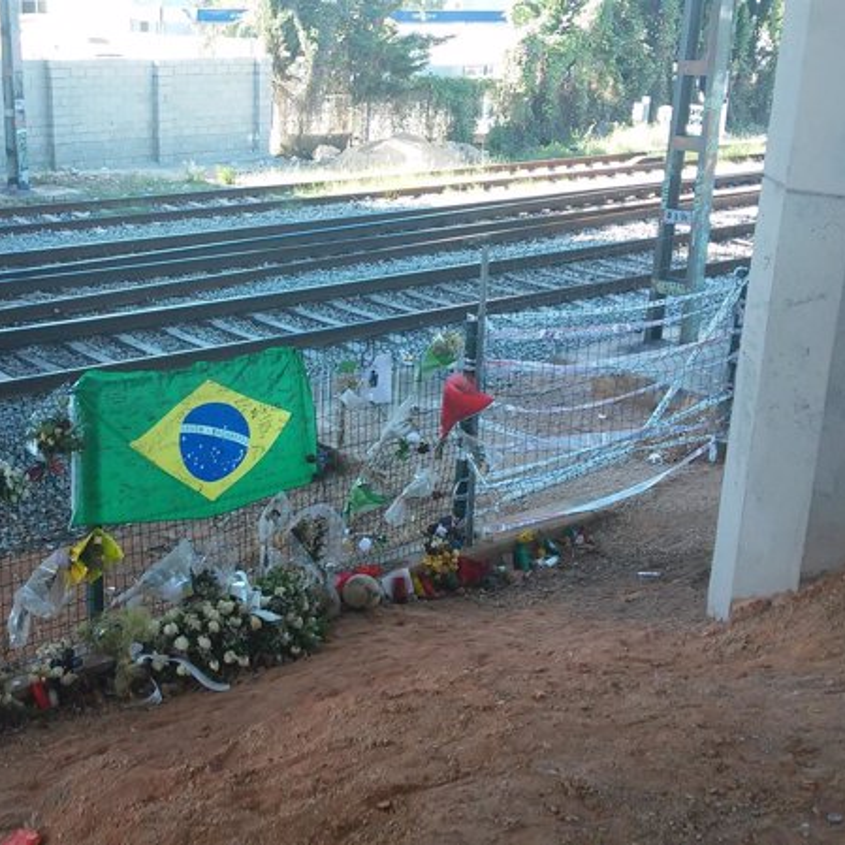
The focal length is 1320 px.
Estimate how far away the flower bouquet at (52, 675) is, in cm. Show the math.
Endpoints: (62, 639), (44, 710)
Real size ~ 38.3 cm
Size in the image = sqrt((62 - 44)**2 + (710 - 639)**2) = 73 px
Depth = focal length * real size / size in the image = 1320 * 38.3 / 73 = 692.5 cm
